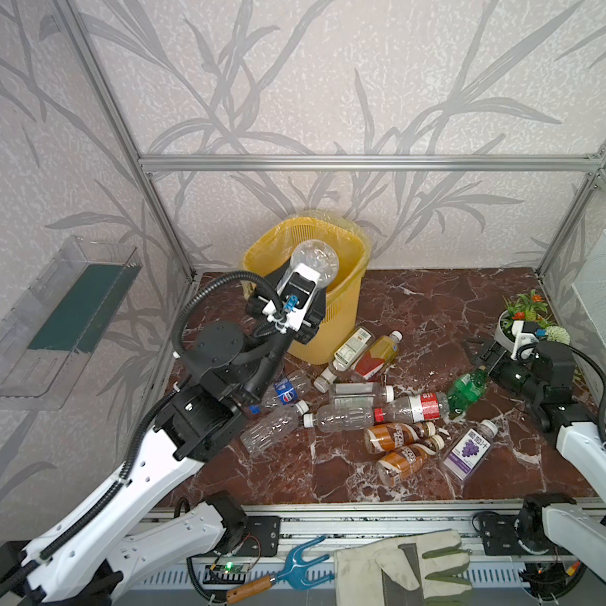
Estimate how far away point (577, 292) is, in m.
0.917
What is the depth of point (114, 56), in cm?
78.8
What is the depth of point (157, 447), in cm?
42.5
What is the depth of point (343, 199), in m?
1.074
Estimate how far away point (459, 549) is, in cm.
72.9
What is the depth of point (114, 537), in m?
0.407
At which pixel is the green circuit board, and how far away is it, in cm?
(235, 571), 71.7 cm
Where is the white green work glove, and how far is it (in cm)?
(413, 567), 70.6 cm
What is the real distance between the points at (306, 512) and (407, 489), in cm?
22.4
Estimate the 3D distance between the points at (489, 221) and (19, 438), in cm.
121.5
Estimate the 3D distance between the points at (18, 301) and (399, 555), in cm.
83.1
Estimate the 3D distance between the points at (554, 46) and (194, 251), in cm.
109.3
